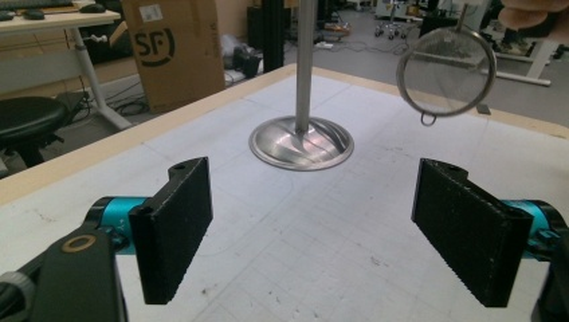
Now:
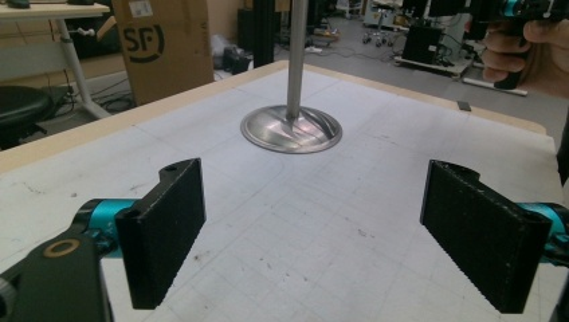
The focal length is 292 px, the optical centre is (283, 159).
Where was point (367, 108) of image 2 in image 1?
[379, 116]
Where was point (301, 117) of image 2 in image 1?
[311, 129]
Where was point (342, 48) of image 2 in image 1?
[354, 43]
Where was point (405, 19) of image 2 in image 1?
[419, 9]
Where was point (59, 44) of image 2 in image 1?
[74, 52]
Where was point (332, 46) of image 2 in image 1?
[343, 40]
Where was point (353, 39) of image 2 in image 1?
[365, 32]
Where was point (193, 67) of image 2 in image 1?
[204, 69]
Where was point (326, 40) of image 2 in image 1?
[337, 35]
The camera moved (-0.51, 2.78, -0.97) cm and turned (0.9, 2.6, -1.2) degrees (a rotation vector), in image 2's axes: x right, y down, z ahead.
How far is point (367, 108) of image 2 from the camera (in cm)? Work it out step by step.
In image 1: (379, 116)
Lens distortion: small
Without the rotation = (379, 116) rotated by (-0.9, -2.6, 1.2) degrees = (365, 123)
Disparity in y = 123 - 108 = 15 px
Pixels from centre = 123 - 159 = -36 px
Depth = (focal length * move down - pixels from centre * move ahead) / disparity = (292 * 2.78 - (-36) * (-0.97)) / 15 = (811.76 - 34.92) / 15 = 776.84 / 15 = 51.8 cm
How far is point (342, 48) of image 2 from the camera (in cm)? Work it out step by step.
In image 1: (354, 43)
Lens distortion: small
Without the rotation = (354, 43) rotated by (-0.9, -2.6, 1.2) degrees = (342, 51)
Disparity in y = 51 - 48 = 3 px, too small to triangulate
Depth by eye: about 373.6 cm
